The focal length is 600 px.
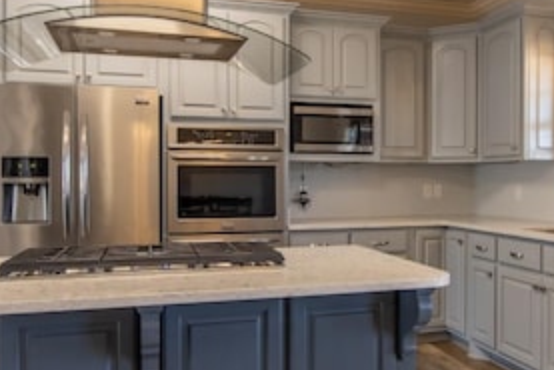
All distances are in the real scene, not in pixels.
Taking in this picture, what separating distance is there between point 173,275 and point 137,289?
20 cm

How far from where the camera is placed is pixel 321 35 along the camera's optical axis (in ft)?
14.1

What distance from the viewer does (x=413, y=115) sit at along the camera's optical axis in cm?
467

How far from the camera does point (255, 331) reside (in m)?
1.97

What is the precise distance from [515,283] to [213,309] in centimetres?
231

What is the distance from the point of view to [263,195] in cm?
399

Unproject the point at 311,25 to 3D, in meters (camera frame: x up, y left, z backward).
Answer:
(1.15, -0.25, -4.28)

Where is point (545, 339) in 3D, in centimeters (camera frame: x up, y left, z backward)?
(-86, -150, -328)

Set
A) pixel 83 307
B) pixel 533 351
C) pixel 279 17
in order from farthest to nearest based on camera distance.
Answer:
1. pixel 279 17
2. pixel 533 351
3. pixel 83 307

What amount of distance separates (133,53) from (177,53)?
6.7 inches

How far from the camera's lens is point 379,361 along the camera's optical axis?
2070mm

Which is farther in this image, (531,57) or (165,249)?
(531,57)

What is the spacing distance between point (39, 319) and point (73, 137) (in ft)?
6.14

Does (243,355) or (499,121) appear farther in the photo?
(499,121)

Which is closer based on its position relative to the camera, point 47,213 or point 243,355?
point 243,355

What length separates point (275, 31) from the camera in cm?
401

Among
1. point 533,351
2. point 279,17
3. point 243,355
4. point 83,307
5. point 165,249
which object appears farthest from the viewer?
point 279,17

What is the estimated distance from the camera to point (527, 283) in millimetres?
3422

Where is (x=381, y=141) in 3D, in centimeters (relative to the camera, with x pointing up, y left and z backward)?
(34, -81, -456)

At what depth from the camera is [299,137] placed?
4211mm

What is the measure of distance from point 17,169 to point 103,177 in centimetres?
46

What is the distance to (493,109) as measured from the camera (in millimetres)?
4283

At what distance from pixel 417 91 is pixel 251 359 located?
10.6 feet
